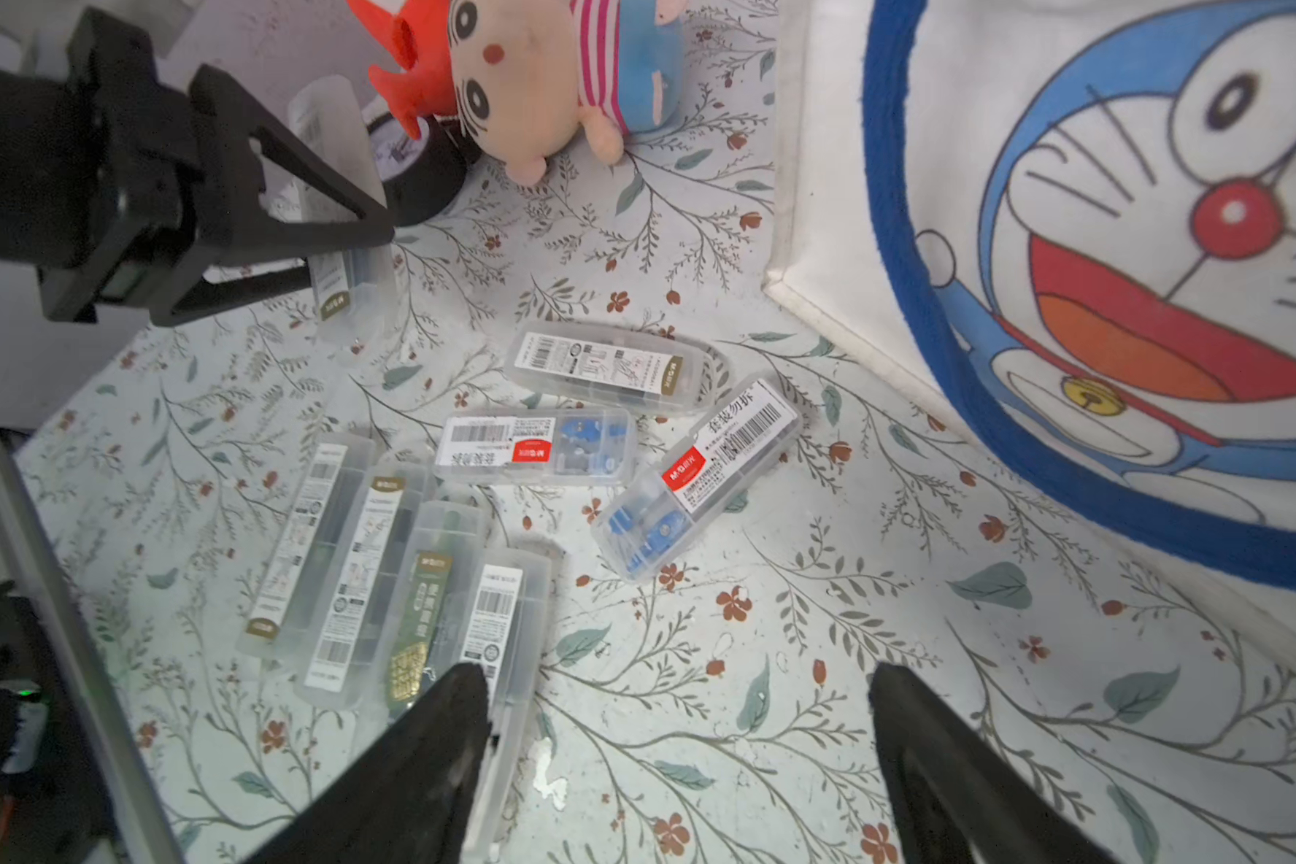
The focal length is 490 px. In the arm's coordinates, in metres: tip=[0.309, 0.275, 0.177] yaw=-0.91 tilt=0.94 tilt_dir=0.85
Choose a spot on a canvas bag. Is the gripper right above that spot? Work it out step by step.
Canvas bag: at (1123, 216)
Where the gripper would land: (767, 684)
Error right in the picture ≈ 0.118 m
Error up in the picture ≈ 0.108 m
Picture right, in the arm's axes = (cos(yaw), sin(yaw)) = (cos(-0.91), sin(-0.91)) = (0.614, -0.790)
Picture up, in the arm's axes = (-sin(yaw), cos(yaw)) = (0.790, 0.614)
Move = error right × picture right + error up × picture up = 0.118 × (0.614, -0.790) + 0.108 × (0.790, 0.614) = (0.158, -0.027) m
Target = tip + move = (0.309, 0.275) + (0.158, -0.027) = (0.467, 0.248) m
Distance to move = √(0.158² + (-0.027)²) = 0.160 m
Lined up (within 0.02 m)? 0.160 ≥ 0.02, so no
